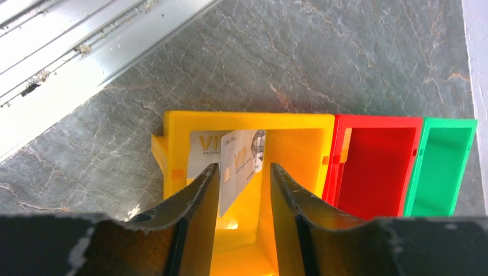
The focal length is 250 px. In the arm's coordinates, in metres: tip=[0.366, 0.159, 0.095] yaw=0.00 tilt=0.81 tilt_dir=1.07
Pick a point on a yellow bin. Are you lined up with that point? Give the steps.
Yellow bin: pixel (289, 152)
Where the gripper would land if it went straight down: (208, 147)
Offset right in the picture ≈ 0.064 m
Offset up in the picture ≈ -0.006 m
Picture right, in the arm's axes = (cos(yaw), sin(yaw)) = (cos(0.00), sin(0.00)) = (1.000, 0.000)
Picture up, in the arm's axes = (-sin(yaw), cos(yaw)) = (0.000, 1.000)
Move = offset right · picture right + offset up · picture up = 0.064 · (1.000, 0.000) + (-0.006) · (0.000, 1.000) = (0.064, -0.006) m
Goal = tip + move = (0.366, 0.159) + (0.064, -0.006) = (0.430, 0.153) m
Distance to move = √(0.064² + (-0.006)²) = 0.064 m
Lined up (within 0.02 m)? 0.064 ≥ 0.02, so no
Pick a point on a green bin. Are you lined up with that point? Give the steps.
Green bin: pixel (448, 133)
Where the gripper would land if it went straight down: (208, 147)
Offset right in the picture ≈ 0.303 m
Offset up in the picture ≈ -0.006 m, after correcting for the viewing angle (in raw pixels, the point is above the landing spot)
Picture right, in the arm's axes = (cos(yaw), sin(yaw)) = (cos(0.00), sin(0.00)) = (1.000, 0.000)
Picture up, in the arm's axes = (-sin(yaw), cos(yaw)) = (0.000, 1.000)
Move = offset right · picture right + offset up · picture up = 0.303 · (1.000, 0.000) + (-0.006) · (0.000, 1.000) = (0.303, -0.006) m
Goal = tip + move = (0.366, 0.159) + (0.303, -0.006) = (0.669, 0.153) m
Distance to move = √(0.303² + (-0.006)²) = 0.303 m
Lined up (within 0.02 m)? 0.303 ≥ 0.02, so no
